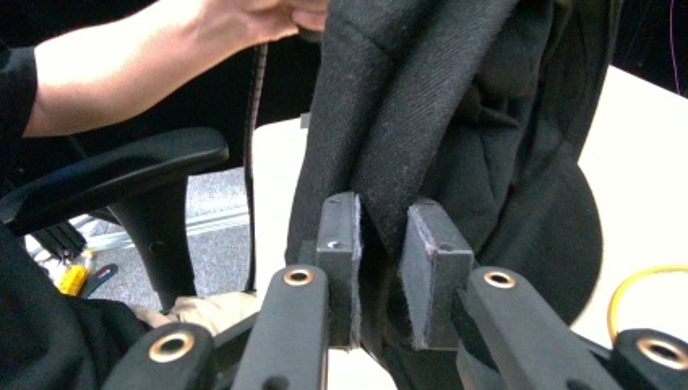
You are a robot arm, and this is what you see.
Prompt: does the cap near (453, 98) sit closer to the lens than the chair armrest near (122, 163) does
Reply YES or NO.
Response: YES.

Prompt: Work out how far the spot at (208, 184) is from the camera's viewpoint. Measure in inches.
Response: 63.2 inches.

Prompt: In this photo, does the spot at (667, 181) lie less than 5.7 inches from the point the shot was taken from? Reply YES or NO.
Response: NO.

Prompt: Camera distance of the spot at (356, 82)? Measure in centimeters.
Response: 10.0 centimeters.

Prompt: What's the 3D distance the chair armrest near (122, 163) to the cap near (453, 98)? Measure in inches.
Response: 17.5 inches.

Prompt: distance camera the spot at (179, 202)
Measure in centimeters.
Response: 50.0 centimeters.

